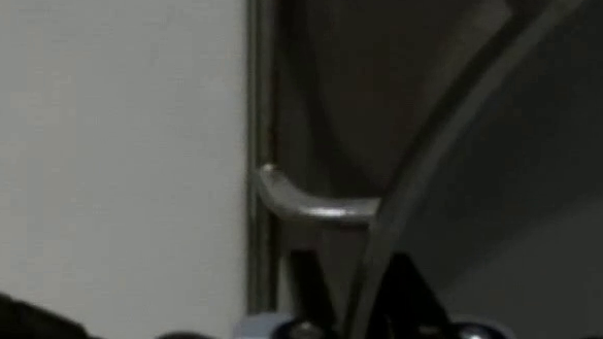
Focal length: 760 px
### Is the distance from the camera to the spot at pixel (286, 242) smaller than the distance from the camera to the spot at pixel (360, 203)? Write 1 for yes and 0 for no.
0

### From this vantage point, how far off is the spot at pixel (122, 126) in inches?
I'd say 8.2 inches.

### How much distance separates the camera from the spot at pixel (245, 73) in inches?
8.3 inches from the camera.

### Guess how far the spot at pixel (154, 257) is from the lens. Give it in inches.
Somewhere near 8.8 inches.

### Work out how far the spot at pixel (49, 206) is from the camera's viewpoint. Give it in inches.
Somewhere near 8.3 inches.

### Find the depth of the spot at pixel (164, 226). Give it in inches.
Looks like 8.7 inches.

